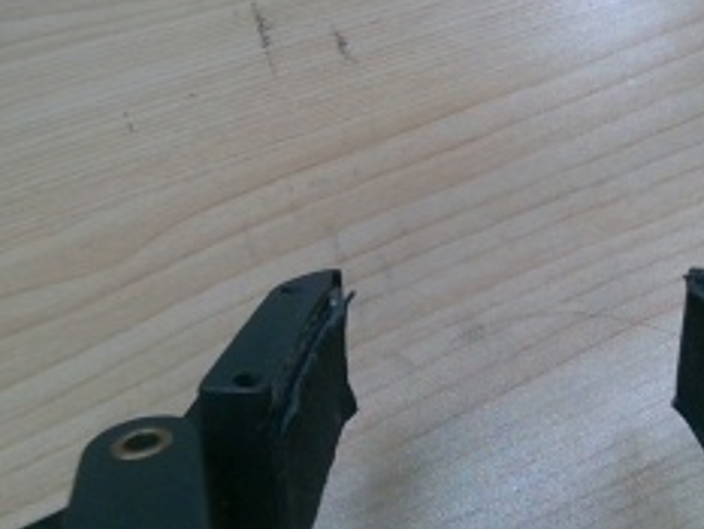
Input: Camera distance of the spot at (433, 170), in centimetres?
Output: 16.2 centimetres.
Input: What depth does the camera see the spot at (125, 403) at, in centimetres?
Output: 14.4 centimetres.
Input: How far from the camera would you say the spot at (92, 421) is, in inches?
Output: 5.7 inches.
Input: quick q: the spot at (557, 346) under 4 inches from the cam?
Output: No.
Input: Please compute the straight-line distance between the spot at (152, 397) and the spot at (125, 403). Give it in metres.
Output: 0.006 metres.
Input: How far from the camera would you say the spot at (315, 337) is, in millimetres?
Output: 85 millimetres.
